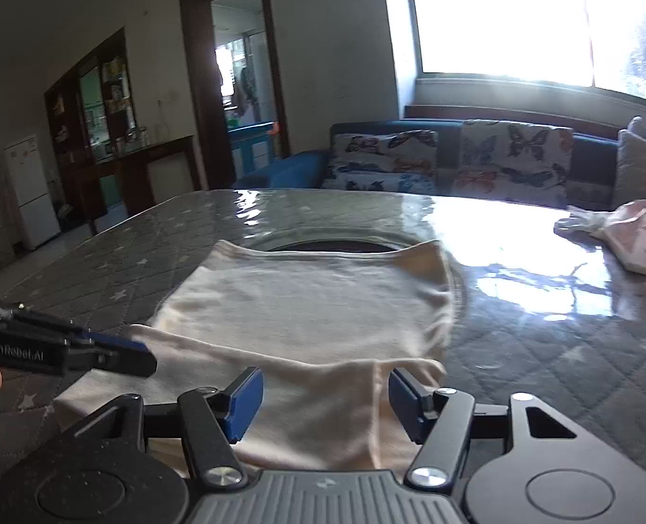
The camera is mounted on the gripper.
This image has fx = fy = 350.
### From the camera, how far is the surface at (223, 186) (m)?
2.902 m

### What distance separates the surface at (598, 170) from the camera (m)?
1.368 m

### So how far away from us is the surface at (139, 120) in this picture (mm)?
2846 mm

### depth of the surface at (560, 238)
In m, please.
0.397 m

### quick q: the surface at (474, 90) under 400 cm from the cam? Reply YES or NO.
YES

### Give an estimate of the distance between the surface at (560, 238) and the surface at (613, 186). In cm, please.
158.2 cm

